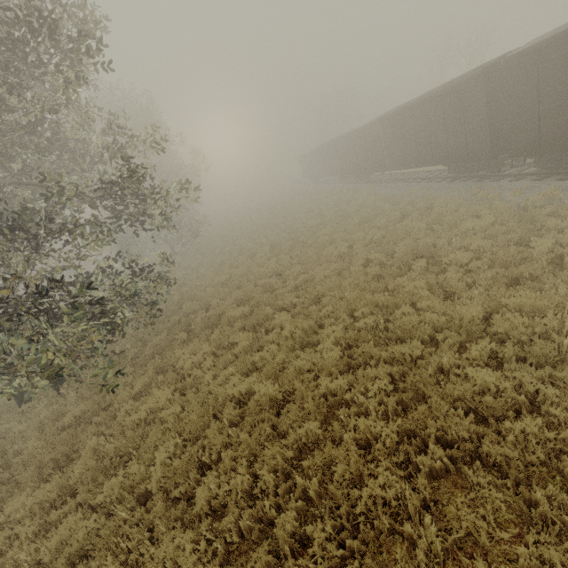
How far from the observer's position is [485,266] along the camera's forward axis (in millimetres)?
7414

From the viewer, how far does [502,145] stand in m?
12.9

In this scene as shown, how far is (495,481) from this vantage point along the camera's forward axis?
12.5 ft

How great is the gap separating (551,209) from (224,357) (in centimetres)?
1215

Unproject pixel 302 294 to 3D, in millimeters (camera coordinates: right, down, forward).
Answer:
(720, 404, 11242)

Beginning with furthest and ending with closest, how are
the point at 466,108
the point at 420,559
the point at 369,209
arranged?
the point at 369,209, the point at 466,108, the point at 420,559

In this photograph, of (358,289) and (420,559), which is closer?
(420,559)

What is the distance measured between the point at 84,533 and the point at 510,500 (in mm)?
6774

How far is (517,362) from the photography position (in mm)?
5465

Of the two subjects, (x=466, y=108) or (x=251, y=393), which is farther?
(x=466, y=108)

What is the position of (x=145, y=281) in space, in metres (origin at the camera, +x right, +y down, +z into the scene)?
(-5.21, -0.08, 10.66)

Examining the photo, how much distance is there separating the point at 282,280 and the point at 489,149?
1103cm

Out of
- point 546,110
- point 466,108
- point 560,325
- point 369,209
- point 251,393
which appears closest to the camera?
point 560,325

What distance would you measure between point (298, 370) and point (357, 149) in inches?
940

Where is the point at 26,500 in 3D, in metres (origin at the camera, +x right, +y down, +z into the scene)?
(-5.37, 4.52, 5.91)

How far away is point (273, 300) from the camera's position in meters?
10.9

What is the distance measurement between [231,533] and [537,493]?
4.14 meters

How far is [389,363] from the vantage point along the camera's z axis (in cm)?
656

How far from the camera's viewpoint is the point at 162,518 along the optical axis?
475 cm

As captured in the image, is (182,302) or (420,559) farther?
(182,302)

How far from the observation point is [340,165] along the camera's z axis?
101 ft

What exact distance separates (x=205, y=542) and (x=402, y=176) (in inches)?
1032
